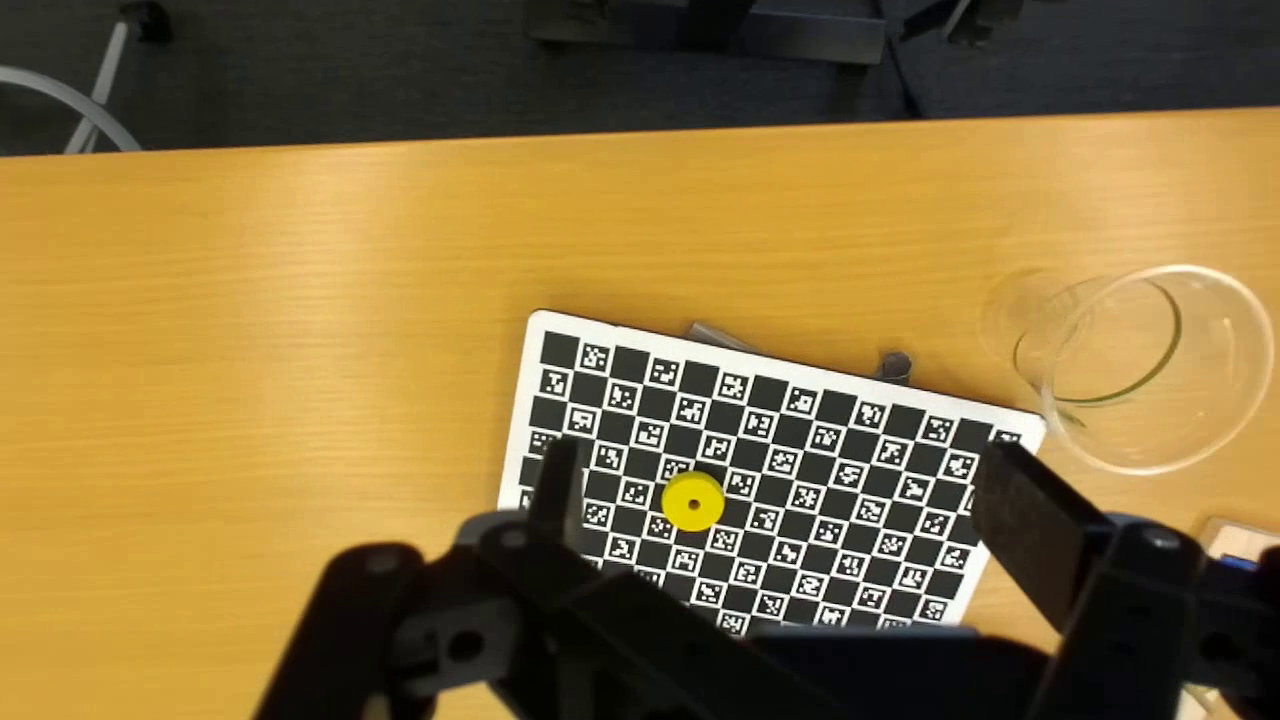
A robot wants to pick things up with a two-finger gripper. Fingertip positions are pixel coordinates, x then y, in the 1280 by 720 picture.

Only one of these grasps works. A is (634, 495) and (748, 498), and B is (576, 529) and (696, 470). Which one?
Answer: A

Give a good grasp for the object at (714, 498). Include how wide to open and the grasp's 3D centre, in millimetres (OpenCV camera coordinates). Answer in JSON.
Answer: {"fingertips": [[644, 496], [739, 493]], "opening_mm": 57, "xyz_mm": [29, 78, 437]}

